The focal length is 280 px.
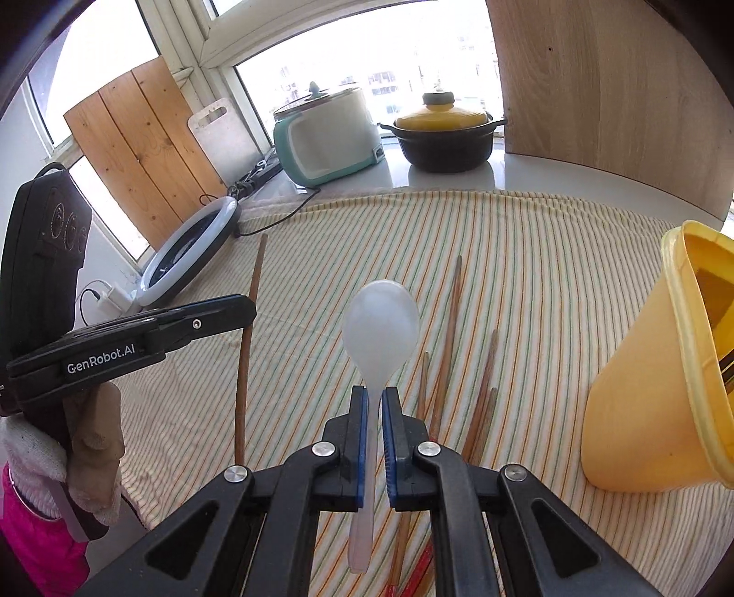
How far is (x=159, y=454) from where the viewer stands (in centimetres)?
21.6

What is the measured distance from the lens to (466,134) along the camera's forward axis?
30.5 cm

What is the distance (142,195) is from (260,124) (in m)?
0.373

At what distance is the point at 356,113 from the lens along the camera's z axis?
36.6cm

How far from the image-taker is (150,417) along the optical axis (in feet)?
0.814

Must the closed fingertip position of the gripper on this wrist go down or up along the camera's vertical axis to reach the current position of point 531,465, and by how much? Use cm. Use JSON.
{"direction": "down", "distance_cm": 6.0}

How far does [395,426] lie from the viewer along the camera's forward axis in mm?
92

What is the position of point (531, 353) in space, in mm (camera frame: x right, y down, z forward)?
(125, 26, 190)

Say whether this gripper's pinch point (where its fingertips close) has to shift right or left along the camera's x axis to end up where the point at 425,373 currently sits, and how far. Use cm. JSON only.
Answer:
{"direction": "right", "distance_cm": 4.0}

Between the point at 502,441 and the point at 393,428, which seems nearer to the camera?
the point at 393,428

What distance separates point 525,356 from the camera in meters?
0.191

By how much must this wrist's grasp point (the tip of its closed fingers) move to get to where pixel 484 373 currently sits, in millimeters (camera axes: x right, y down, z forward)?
(84, 3, 64)

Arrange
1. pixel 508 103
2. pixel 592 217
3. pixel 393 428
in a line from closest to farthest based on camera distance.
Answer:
pixel 393 428 < pixel 592 217 < pixel 508 103

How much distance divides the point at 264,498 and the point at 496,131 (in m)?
0.572

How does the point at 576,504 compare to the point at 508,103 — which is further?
the point at 508,103

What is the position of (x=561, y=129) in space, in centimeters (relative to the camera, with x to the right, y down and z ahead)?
(31.3, -30.8, 30.0)

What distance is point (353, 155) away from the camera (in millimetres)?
413

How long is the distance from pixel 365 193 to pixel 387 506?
38.0 cm

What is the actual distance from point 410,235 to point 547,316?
0.555ft

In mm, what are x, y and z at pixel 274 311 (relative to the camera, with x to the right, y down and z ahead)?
(-101, -8, 287)

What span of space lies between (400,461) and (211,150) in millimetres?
728

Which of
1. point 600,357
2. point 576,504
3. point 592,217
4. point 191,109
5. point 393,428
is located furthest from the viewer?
point 191,109

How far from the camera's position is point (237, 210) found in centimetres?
39.8

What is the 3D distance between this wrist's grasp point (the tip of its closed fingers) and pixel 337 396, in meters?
0.092

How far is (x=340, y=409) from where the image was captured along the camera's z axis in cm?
20.8

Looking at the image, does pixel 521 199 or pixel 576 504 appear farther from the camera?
pixel 521 199

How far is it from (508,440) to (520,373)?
0.051 m
